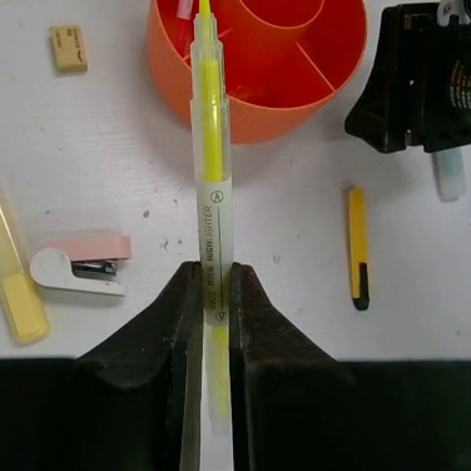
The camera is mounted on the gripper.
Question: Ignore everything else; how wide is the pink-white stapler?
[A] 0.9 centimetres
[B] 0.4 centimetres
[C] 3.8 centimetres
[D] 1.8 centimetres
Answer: C

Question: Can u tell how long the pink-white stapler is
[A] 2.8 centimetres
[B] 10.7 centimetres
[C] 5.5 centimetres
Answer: C

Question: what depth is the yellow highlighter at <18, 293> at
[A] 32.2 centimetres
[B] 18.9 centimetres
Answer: A

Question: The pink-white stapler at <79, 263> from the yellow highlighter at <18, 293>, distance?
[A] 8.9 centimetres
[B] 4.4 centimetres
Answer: B

